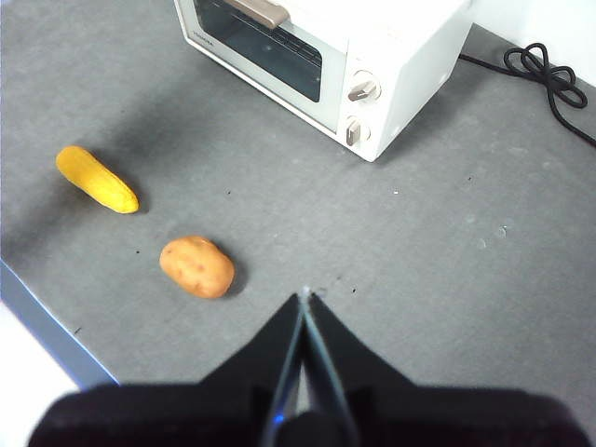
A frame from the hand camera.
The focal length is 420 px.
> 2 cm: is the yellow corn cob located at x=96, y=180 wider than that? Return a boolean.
True
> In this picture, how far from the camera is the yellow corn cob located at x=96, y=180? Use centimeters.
I'd estimate 54.3 cm.
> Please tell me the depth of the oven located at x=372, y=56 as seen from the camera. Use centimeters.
43.9 cm, roughly.
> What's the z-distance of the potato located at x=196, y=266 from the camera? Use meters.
It's roughly 0.477 m from the lens.
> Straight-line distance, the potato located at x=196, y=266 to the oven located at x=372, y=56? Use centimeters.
It's about 29.8 cm.
